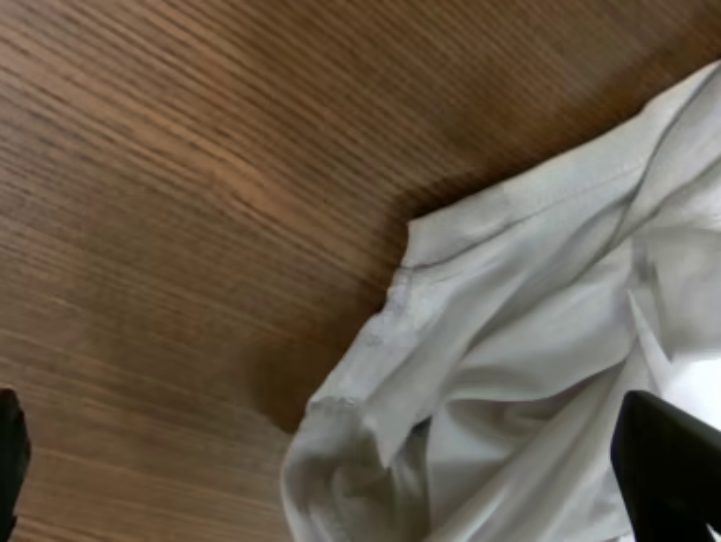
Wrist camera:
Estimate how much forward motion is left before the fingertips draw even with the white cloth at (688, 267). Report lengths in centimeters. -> 7 centimeters
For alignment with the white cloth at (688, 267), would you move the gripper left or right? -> right
